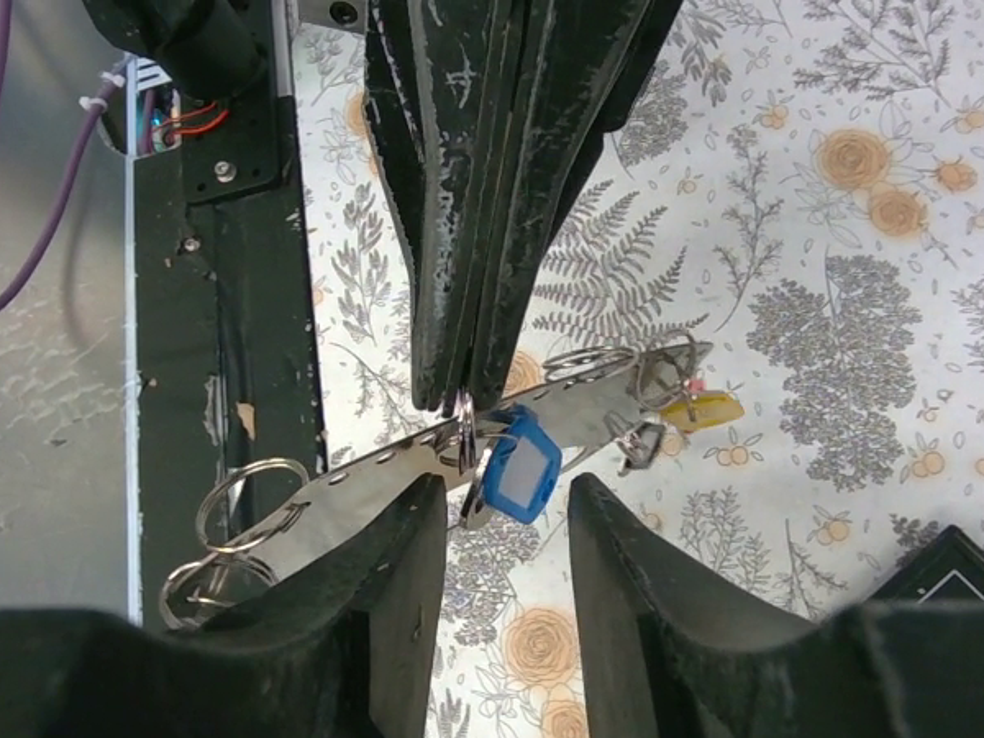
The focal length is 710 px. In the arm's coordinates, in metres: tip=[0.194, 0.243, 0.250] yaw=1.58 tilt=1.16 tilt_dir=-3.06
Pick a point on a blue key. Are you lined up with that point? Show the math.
Blue key: pixel (525, 463)
Where the gripper would land if lowered straight down: (506, 488)
Error right in the picture ~ 0.005 m
Error up in the picture ~ 0.005 m
Picture right, in the arm's axes = (cos(yaw), sin(yaw)) = (cos(1.58), sin(1.58)) = (-0.009, 1.000)
Picture up, in the arm's axes = (-sin(yaw), cos(yaw)) = (-1.000, -0.009)
Move = error right * picture right + error up * picture up = 0.005 * (-0.009, 1.000) + 0.005 * (-1.000, -0.009) = (-0.005, 0.005) m
New position = tip + move = (0.194, 0.243) + (-0.005, 0.005) = (0.189, 0.248) m
Length of the move = sqrt((-0.005)**2 + 0.005**2) = 0.007 m
Lined up (within 0.02 m)? 0.007 < 0.02, so yes
